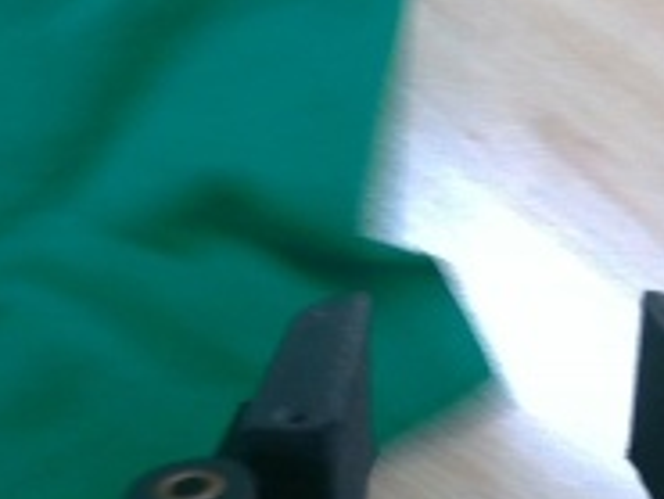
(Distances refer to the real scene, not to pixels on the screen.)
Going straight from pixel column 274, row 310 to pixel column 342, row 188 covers 28 millimeters.
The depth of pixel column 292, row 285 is 151 millimeters.
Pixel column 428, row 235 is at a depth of 160 millimeters.
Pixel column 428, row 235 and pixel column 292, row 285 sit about 30 millimeters from each other.
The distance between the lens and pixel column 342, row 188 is 158 millimeters.
